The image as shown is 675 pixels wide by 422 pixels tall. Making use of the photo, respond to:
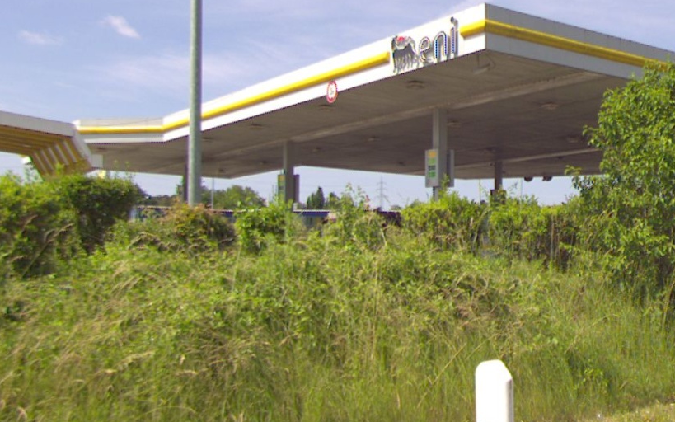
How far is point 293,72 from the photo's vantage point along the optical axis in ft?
82.6

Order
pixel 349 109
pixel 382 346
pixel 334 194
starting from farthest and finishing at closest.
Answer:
pixel 349 109 → pixel 334 194 → pixel 382 346

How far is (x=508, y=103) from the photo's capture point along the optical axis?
24697 mm

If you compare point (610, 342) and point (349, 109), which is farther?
point (349, 109)

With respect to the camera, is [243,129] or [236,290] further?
[243,129]

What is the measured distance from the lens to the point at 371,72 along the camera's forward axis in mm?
21419

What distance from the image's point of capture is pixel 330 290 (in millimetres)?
7087

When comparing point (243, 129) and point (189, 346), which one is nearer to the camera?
point (189, 346)

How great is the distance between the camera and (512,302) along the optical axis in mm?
8038

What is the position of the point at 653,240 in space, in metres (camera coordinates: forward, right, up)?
(8.36, 3.37, -0.30)

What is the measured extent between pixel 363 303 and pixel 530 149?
99.1ft

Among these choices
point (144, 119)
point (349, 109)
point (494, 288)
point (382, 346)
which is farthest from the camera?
point (144, 119)

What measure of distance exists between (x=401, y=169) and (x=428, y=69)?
81.8ft

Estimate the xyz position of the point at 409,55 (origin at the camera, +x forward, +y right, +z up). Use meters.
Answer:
(19.81, 1.76, 3.61)

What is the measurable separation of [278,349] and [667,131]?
487 centimetres

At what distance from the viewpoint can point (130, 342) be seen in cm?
575

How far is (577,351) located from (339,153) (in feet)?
106

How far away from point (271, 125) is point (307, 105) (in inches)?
189

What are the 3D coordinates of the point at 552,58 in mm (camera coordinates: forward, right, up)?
(18483, 4976, 3412)

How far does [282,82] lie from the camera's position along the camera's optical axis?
2583cm

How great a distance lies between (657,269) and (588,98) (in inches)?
641

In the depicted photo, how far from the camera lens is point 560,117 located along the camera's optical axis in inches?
1079

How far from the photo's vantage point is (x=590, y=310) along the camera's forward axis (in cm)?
851
